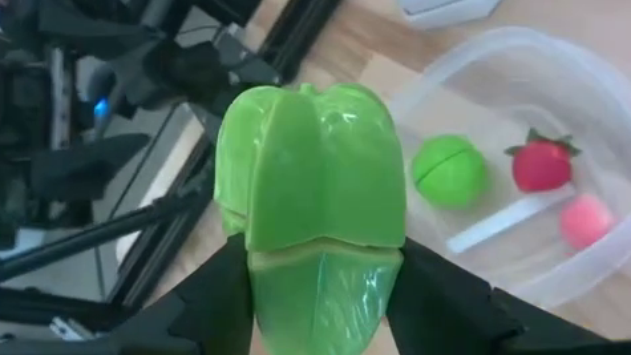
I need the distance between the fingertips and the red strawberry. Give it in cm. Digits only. 21
